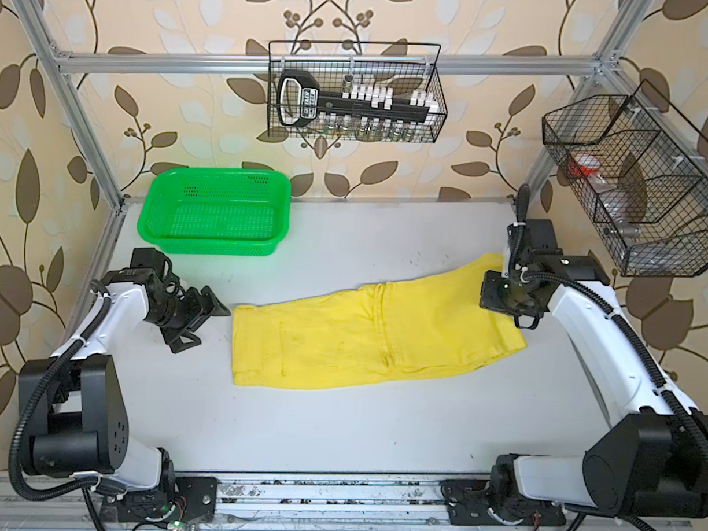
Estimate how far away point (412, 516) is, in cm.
74.4
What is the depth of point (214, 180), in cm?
118.1
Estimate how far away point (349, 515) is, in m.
0.744
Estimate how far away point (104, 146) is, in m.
1.124
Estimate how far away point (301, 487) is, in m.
0.782
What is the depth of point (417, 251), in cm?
111.4
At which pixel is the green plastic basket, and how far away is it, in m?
(188, 210), 1.205 m
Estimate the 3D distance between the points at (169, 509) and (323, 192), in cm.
85.3
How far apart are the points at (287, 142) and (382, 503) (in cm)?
82.7
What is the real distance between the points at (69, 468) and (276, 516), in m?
0.434
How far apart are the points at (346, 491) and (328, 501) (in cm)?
3.5
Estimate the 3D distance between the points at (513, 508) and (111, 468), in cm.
62.6
